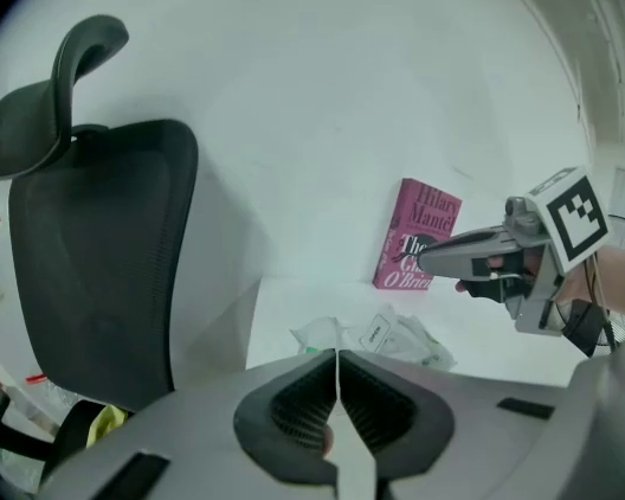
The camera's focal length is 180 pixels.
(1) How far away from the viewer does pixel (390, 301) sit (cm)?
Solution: Estimated at 34.3 cm.
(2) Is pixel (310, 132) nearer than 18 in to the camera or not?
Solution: Yep
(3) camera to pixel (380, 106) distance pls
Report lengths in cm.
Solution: It's about 26.2 cm away.
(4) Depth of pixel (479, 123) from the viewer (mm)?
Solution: Maybe 279 mm.
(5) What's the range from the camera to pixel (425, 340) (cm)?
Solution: 19.3 cm.
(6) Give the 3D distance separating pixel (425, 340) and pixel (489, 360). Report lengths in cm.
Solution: approx 18.9 cm
